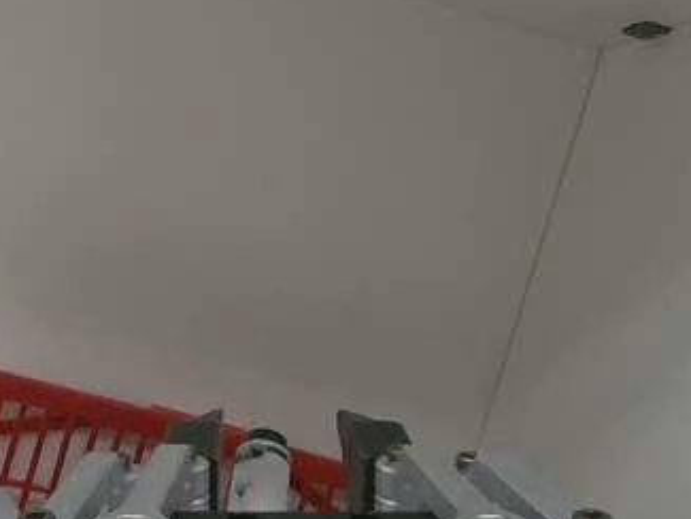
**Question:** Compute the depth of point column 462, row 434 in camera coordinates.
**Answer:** approximately 40.6 centimeters

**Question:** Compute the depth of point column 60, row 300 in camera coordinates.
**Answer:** approximately 37.9 centimeters

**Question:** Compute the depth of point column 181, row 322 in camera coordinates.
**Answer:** approximately 38.8 centimeters

